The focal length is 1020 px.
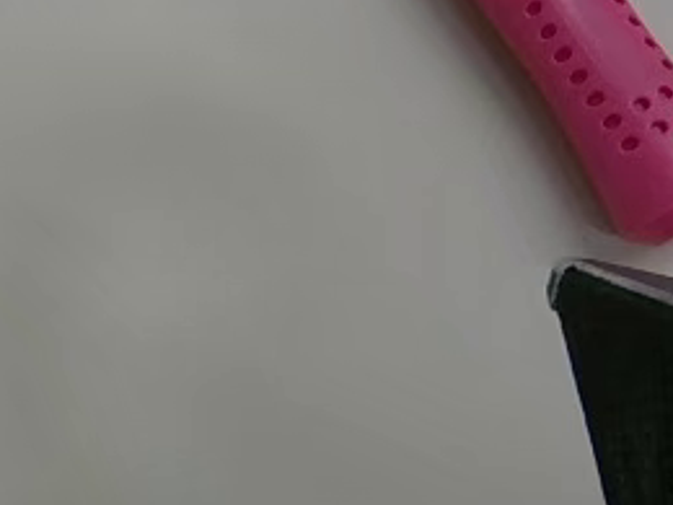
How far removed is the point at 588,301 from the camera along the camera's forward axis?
10.0cm

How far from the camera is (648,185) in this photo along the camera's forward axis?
0.553ft

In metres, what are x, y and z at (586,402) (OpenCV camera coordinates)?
(0.023, 0.014, 0.100)

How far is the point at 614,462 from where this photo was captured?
0.093m

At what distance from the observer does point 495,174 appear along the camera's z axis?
0.184 m

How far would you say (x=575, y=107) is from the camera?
17.7 cm

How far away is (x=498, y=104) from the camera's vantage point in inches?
7.48

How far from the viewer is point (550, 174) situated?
18.4cm

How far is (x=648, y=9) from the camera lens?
20.2 centimetres

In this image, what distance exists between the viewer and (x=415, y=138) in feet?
0.611
